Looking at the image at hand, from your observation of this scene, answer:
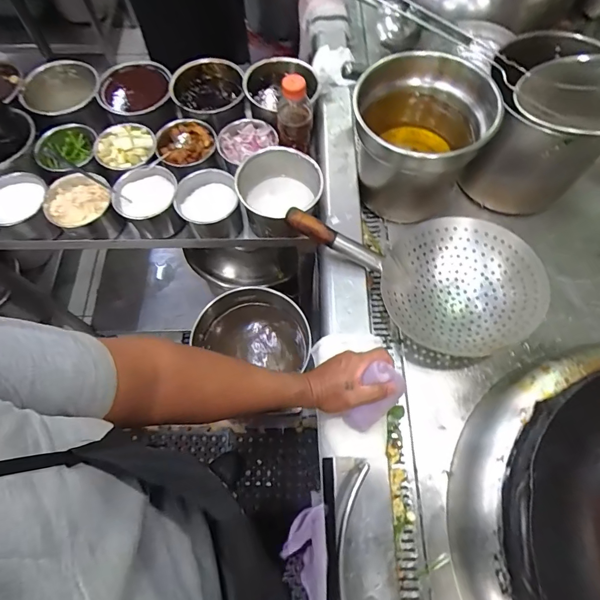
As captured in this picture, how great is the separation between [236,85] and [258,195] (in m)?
0.295

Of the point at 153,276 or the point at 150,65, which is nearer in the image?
the point at 150,65

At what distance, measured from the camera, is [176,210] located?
71.3cm

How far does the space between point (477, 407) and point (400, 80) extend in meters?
0.569

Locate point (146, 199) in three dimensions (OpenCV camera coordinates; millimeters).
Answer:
(-289, -189, 733)

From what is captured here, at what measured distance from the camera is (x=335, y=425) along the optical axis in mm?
581

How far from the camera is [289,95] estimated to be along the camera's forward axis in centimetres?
66.8

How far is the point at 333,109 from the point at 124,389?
729 mm

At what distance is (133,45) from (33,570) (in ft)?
7.990

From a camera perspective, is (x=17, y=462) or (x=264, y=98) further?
(x=264, y=98)

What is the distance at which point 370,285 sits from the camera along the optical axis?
734mm

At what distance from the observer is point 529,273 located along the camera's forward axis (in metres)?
0.638

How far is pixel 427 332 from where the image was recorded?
64.4cm

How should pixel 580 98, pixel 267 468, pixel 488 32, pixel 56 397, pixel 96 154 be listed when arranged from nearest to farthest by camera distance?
pixel 56 397, pixel 580 98, pixel 96 154, pixel 488 32, pixel 267 468

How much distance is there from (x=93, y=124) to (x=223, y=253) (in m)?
0.390

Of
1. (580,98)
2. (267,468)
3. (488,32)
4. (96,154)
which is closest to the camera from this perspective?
(580,98)

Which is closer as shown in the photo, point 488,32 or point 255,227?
point 255,227

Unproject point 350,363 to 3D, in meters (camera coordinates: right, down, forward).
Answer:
(0.070, 0.088, 0.539)

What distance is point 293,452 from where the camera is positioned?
4.247ft

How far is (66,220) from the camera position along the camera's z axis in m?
0.734

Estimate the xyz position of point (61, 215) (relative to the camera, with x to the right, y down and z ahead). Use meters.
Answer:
(-0.449, -0.159, 0.735)

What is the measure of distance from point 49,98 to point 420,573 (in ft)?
3.792

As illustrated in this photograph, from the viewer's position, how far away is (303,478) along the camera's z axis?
127.0 centimetres
